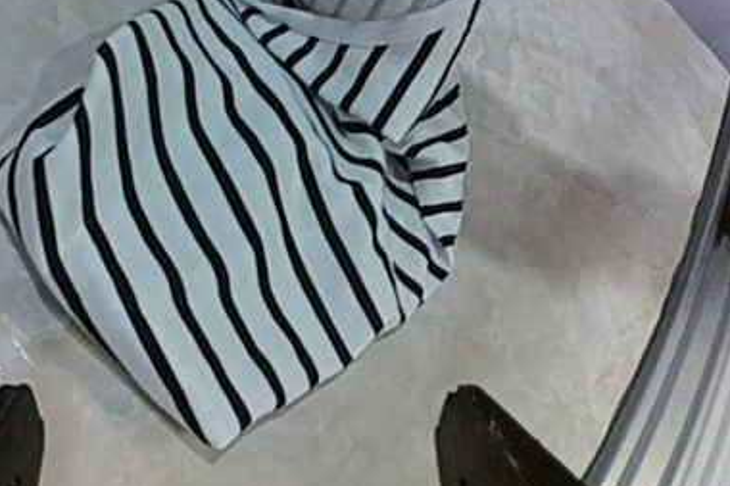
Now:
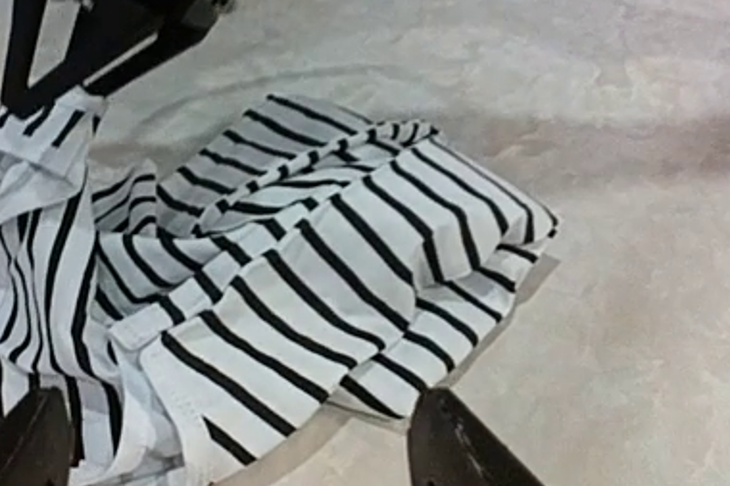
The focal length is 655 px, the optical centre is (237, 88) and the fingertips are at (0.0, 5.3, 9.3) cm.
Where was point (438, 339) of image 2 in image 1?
[271, 367]
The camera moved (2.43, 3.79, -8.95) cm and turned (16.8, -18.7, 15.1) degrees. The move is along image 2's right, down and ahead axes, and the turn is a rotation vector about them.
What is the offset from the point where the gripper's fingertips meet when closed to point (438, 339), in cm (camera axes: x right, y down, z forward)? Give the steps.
Same point in image 1: (271, 367)
Lens distortion: noticeable, but triangulation still works here
With the camera's turn undone = (271, 367) rotated by (-16.8, 18.7, -15.1) degrees = (658, 623)
Parallax in y = 623 - 339 = 284 px
Pixels from centre = 623 - 88 = 535 px
Depth = (focal length * move down - pixels from centre * move ahead) / parallax = (655 * 3.79 - 535 * (-8.95)) / 284 = (2482.45 - (-4788.25)) / 284 = 7270.7 / 284 = 25.6 cm
Right of the camera ≈ 8.6 cm
Down from the camera ≈ 10.6 cm
From the fingertips = (right, down, depth) - fingertips = (8.6, 10.6, 25.6) - (0.0, 5.3, 9.3) = (8.6, 5.3, 16.3) cm
If I closed now, would that point be between the fingertips? no
